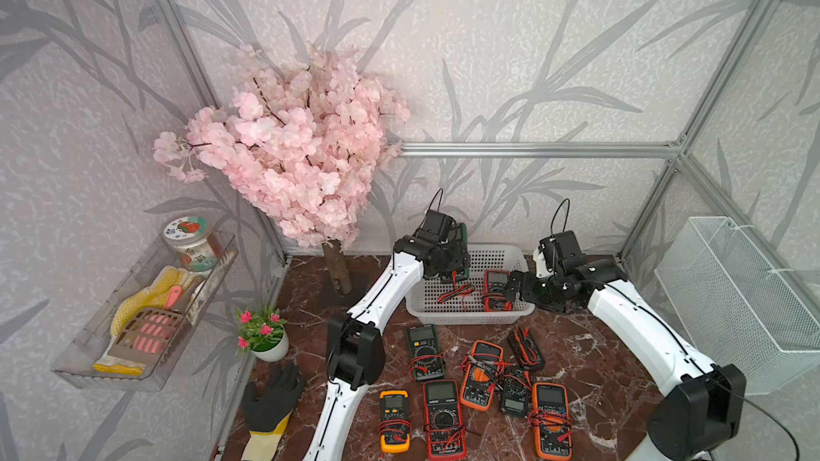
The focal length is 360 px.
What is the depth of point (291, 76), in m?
0.820
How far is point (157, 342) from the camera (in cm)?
61.2
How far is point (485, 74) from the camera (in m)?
0.846
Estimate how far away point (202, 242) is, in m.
0.717
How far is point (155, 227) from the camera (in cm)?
72.3
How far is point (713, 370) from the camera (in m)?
0.460
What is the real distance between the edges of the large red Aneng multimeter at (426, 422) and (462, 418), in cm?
8.5
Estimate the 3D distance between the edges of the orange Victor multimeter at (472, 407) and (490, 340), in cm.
17.7
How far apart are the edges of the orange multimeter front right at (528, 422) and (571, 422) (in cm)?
9.9
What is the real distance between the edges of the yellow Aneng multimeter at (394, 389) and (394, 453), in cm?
14.6
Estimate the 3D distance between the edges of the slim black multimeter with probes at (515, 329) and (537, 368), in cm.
11.7
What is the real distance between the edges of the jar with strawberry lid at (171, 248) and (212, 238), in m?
0.074
